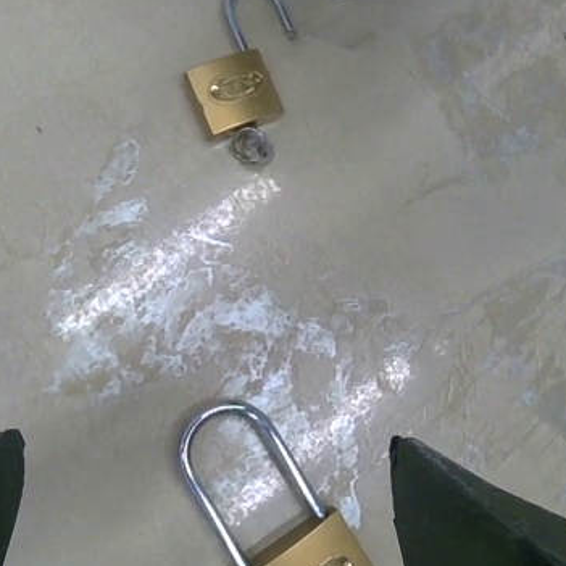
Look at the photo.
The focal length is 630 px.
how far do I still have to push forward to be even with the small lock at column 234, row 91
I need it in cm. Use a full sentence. The forward offset of the small lock at column 234, row 91 from the gripper's fingertips along the tool axis is 19 cm.
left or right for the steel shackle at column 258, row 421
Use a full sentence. Horizontally, the steel shackle at column 258, row 421 is offset from the gripper to the right.
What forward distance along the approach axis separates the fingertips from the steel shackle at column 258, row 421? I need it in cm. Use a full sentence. The fingertips would draw level with the steel shackle at column 258, row 421 after a forward move of 8 cm.
